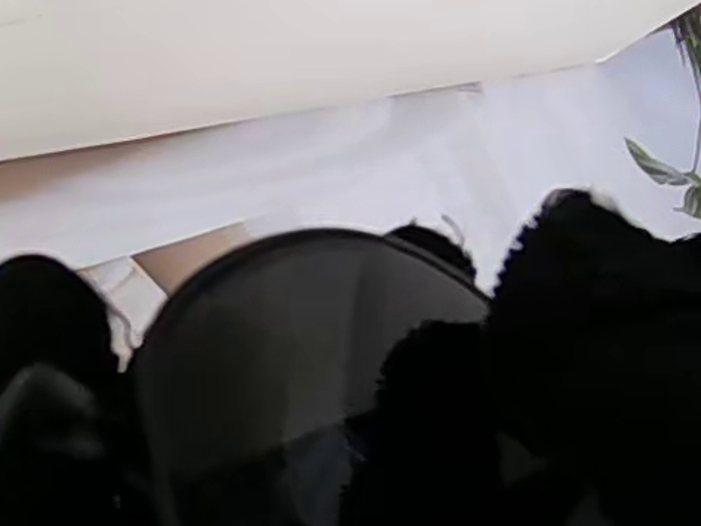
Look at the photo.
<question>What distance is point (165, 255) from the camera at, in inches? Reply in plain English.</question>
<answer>Point (165, 255) has a depth from the camera of 20.4 inches.</answer>
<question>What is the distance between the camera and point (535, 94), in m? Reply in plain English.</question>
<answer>Point (535, 94) has a depth from the camera of 0.797 meters.</answer>
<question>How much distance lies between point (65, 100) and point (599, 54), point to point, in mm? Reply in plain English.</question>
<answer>distance from point (65, 100) to point (599, 54) is roughly 585 millimeters</answer>
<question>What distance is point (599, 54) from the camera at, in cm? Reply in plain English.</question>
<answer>Relative to the camera, point (599, 54) sits at a depth of 84.4 centimeters.</answer>
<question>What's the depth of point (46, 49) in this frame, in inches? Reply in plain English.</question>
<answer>Point (46, 49) is at a depth of 14.5 inches.</answer>
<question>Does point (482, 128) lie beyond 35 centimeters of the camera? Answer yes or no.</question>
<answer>Yes.</answer>
